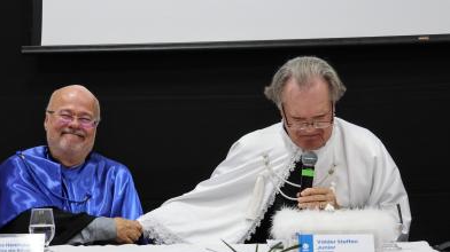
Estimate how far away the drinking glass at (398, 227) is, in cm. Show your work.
Edges: (391, 204), (394, 250)
Physical size ~ 9.1 cm
Size in the image = sqrt((394 - 391)**2 + (250 - 204)**2) = 46 px
Focal length ~ 1230 px
Depth = focal length * physical size / size in the image = 1230 * 9.1 / 46 = 243.3 cm
